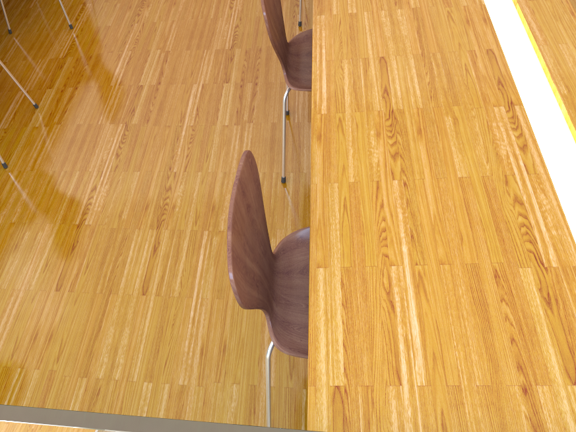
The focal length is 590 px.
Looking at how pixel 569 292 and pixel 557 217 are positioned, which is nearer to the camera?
pixel 569 292

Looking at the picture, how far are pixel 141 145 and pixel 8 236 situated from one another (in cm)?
64

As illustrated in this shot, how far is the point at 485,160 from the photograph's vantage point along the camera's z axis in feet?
4.40

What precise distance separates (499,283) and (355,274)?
0.27 metres

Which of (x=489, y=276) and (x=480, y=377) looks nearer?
(x=480, y=377)

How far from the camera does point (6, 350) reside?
6.02 feet

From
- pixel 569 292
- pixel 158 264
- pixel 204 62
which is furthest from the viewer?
pixel 204 62

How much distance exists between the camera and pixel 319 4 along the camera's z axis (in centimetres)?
189

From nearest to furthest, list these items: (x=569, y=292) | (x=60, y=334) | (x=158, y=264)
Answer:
(x=569, y=292)
(x=60, y=334)
(x=158, y=264)

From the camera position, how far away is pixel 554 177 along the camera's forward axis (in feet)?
4.32

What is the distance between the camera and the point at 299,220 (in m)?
2.08

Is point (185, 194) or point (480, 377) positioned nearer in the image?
point (480, 377)

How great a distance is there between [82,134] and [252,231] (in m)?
1.54

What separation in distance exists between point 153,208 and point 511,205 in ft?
4.47

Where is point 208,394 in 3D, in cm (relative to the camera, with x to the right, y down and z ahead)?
(-23, 51, 167)

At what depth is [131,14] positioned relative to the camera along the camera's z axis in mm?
3236

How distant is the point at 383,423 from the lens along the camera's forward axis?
0.96 meters

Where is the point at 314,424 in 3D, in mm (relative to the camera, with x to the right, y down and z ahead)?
(43, 344, 968)

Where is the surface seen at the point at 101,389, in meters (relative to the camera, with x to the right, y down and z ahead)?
(-0.55, 0.51, 1.71)

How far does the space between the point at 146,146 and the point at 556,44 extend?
5.17ft

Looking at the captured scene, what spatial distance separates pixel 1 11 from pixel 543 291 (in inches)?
136

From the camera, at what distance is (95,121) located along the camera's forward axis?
260 cm

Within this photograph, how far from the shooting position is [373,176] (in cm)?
134
